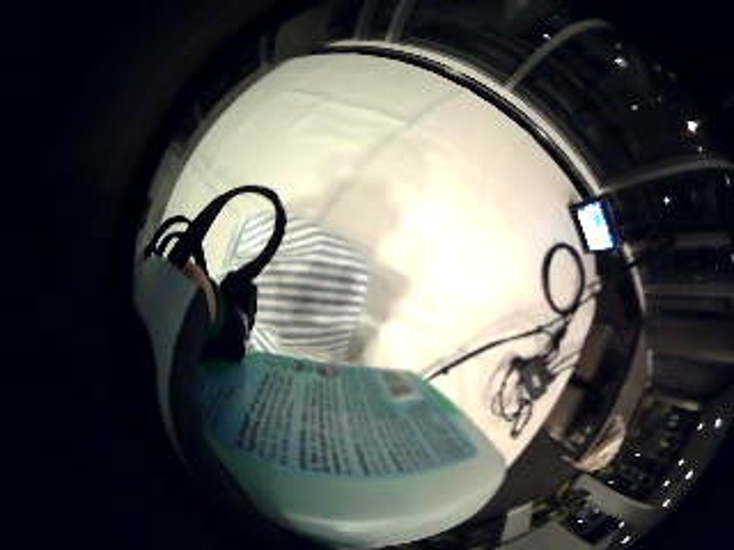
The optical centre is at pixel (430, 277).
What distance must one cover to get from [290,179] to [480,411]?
50.0 cm

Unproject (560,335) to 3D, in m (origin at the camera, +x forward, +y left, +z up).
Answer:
(0.287, -0.245, -0.110)

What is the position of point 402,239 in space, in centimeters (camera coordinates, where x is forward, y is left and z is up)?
(25.0, 3.8, 5.1)

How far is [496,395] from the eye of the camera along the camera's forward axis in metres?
0.265

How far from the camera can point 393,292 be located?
0.243 m

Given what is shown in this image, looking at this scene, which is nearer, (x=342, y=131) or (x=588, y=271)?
(x=342, y=131)

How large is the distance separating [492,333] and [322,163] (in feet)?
1.230

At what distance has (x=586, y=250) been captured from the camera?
32.2cm

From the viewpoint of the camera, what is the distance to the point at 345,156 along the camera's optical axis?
240 mm

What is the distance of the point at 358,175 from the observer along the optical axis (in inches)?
9.60

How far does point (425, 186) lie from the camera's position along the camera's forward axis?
0.259m

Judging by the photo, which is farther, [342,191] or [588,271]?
[588,271]

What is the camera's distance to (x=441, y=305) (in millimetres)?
247

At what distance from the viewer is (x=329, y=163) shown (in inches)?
9.25

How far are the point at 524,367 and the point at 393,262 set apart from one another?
0.271 meters

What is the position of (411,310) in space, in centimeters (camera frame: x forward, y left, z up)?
(24.4, 2.4, -4.4)

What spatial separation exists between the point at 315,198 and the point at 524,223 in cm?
33.2

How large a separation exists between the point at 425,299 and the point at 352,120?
349 millimetres

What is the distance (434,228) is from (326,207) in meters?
0.161

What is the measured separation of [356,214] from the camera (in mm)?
241
